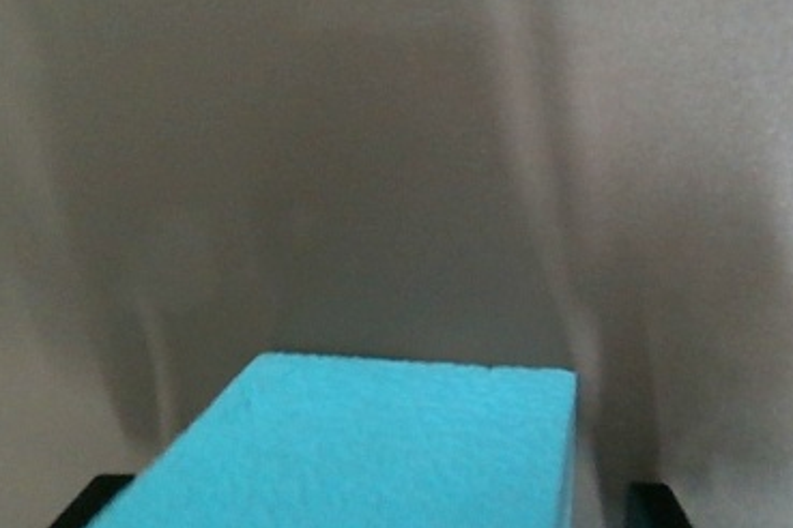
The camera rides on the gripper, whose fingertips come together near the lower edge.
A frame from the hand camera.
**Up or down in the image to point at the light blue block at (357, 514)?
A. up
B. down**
A

